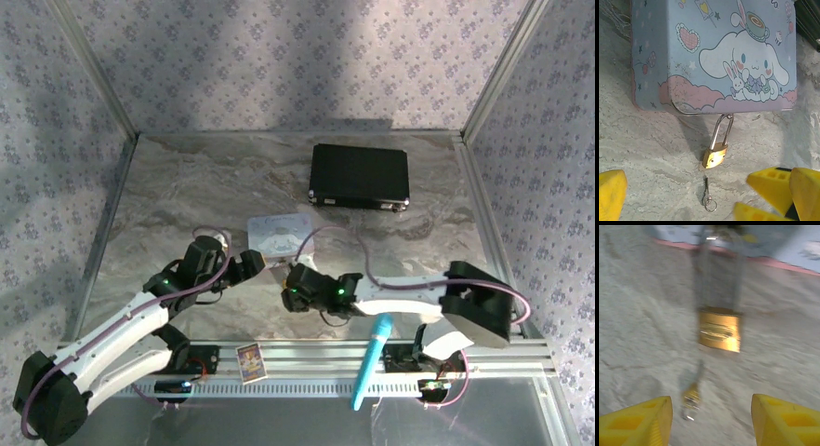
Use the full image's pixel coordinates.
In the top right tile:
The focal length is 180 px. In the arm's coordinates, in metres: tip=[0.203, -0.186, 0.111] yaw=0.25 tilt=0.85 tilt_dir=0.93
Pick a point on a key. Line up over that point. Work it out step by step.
Key: pixel (706, 193)
Going straight down, the gripper lands at: (636, 151)
Gap right in the image ≈ 0.088 m
Gap up in the image ≈ -0.062 m
Image right, in the arm's axes = (cos(yaw), sin(yaw)) = (cos(0.25), sin(0.25)) = (0.969, 0.247)
Image up, in the arm's axes = (-sin(yaw), cos(yaw)) = (-0.247, 0.969)
Move = gap right · image right + gap up · image up = 0.088 · (0.969, 0.247) + (-0.062) · (-0.247, 0.969) = (0.101, -0.038) m
Target = tip + move = (0.203, -0.186) + (0.101, -0.038) = (0.304, -0.224) m
Length of the move = √(0.101² + (-0.038)²) = 0.108 m
Lined up to begin with (within 0.02 m)? 0.108 ≥ 0.02, so no
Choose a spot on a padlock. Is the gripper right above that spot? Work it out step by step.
Padlock: pixel (714, 156)
Going straight down, the gripper lands at: (636, 151)
Gap right in the image ≈ 0.082 m
Gap up in the image ≈ -0.013 m
Image right, in the arm's axes = (cos(yaw), sin(yaw)) = (cos(0.25), sin(0.25)) = (0.969, 0.247)
Image up, in the arm's axes = (-sin(yaw), cos(yaw)) = (-0.247, 0.969)
Move = gap right · image right + gap up · image up = 0.082 · (0.969, 0.247) + (-0.013) · (-0.247, 0.969) = (0.083, 0.008) m
Target = tip + move = (0.203, -0.186) + (0.083, 0.008) = (0.286, -0.178) m
Length of the move = √(0.083² + 0.008²) = 0.083 m
Lined up (within 0.02 m)? 0.083 ≥ 0.02, so no
